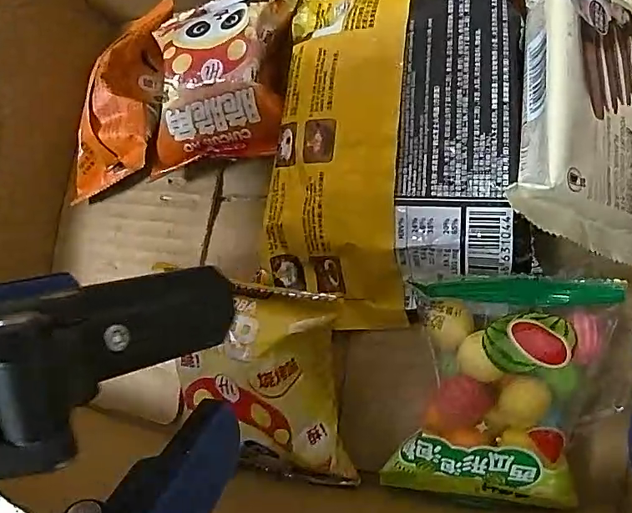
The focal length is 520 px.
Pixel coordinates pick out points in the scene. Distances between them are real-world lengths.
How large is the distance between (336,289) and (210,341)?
88mm

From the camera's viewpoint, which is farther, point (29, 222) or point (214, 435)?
point (29, 222)

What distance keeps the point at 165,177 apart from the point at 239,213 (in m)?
0.052

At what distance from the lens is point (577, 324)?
0.148 meters

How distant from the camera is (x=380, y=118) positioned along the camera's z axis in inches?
7.08

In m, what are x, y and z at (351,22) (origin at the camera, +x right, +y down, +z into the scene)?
(0.011, -0.092, 0.190)

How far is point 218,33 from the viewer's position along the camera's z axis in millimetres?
213

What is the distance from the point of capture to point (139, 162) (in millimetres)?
237

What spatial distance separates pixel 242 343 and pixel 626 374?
0.459ft

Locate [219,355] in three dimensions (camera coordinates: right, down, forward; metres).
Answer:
(-0.036, 0.035, 0.182)

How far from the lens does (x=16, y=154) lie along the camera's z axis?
0.260m

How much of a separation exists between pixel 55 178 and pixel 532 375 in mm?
280

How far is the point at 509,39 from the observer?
0.165 m

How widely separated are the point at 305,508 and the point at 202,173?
0.163 metres

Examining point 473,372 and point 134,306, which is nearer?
point 134,306

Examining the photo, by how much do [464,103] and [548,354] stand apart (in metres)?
0.090

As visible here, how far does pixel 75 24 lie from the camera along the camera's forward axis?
277mm

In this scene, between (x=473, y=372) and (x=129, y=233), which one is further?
(x=129, y=233)

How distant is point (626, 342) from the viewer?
0.164m

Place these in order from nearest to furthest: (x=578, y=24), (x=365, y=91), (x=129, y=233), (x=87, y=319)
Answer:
(x=87, y=319) → (x=578, y=24) → (x=365, y=91) → (x=129, y=233)

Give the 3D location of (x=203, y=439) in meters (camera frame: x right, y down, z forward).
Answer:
(-0.024, 0.036, 0.098)

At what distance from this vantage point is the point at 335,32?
0.193 m

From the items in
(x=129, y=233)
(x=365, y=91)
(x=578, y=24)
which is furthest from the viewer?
(x=129, y=233)
